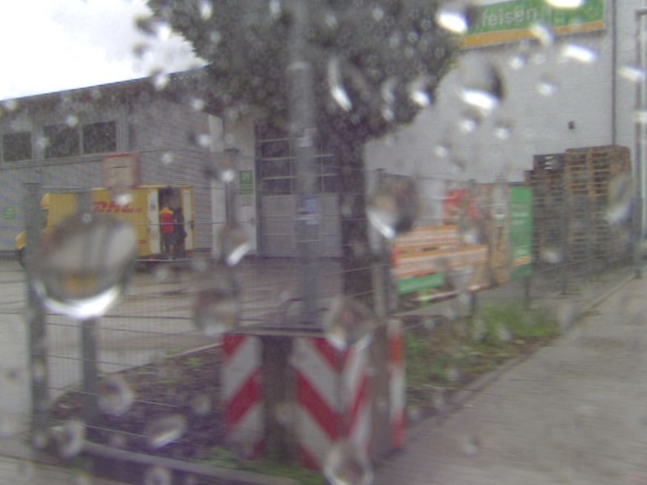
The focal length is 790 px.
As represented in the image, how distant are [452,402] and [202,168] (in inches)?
984

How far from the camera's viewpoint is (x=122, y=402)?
5.92m

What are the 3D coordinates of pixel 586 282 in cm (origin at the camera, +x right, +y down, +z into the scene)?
(492, 73, 1502)

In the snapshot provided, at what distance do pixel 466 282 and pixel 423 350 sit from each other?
65.4 inches

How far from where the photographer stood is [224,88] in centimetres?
859

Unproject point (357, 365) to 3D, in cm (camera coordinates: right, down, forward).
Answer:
(19, 67, 444)

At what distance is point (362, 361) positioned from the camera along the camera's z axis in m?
4.45

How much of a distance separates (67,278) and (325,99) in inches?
134

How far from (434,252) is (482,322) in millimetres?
1507

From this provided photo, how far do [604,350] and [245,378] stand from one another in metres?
4.88

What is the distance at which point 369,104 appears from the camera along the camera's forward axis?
7777 millimetres

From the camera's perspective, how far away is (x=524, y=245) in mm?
11331

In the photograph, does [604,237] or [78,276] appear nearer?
[78,276]

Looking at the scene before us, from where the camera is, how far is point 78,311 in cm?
534

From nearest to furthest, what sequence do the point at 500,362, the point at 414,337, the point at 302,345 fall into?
1. the point at 302,345
2. the point at 500,362
3. the point at 414,337

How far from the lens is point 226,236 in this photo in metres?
29.5

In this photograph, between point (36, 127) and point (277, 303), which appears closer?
point (277, 303)

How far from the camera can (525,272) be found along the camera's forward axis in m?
11.2

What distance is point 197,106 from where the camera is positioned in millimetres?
28064

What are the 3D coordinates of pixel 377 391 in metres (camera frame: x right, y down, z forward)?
(0.30, 0.80, 4.38)

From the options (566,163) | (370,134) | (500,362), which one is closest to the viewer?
(500,362)

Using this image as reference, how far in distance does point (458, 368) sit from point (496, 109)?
18578mm

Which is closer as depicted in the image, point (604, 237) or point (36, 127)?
point (604, 237)
